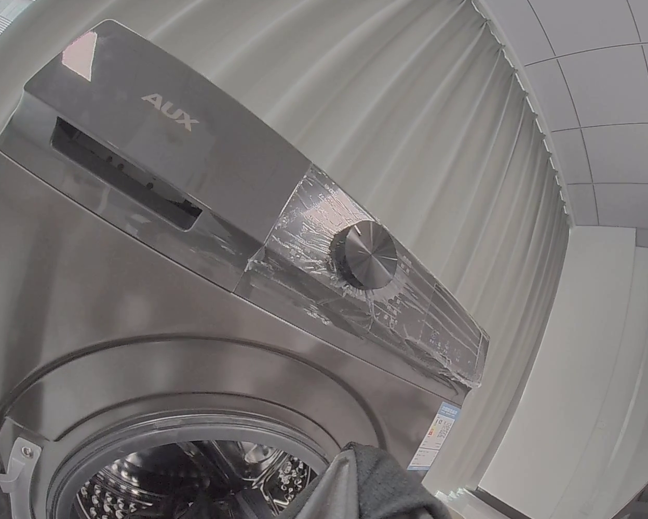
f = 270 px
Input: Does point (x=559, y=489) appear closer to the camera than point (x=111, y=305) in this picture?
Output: no
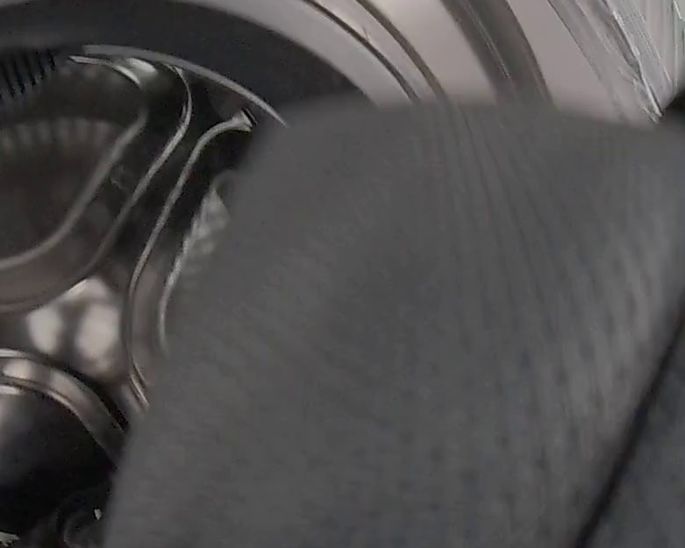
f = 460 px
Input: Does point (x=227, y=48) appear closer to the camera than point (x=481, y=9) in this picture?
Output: yes
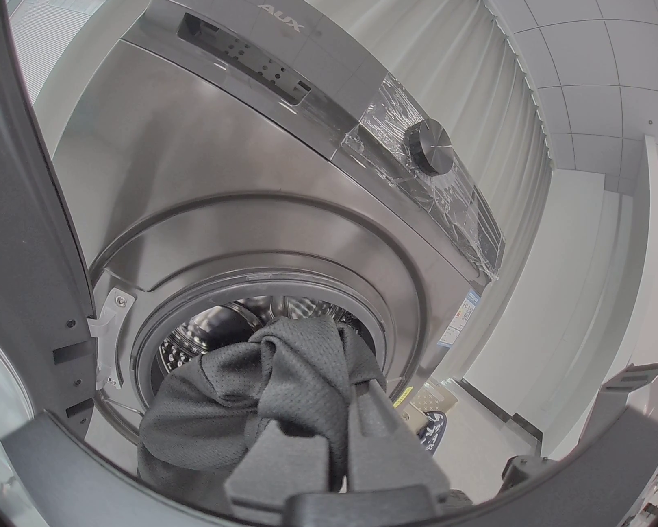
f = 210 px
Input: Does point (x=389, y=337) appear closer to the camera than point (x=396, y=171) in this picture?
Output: no
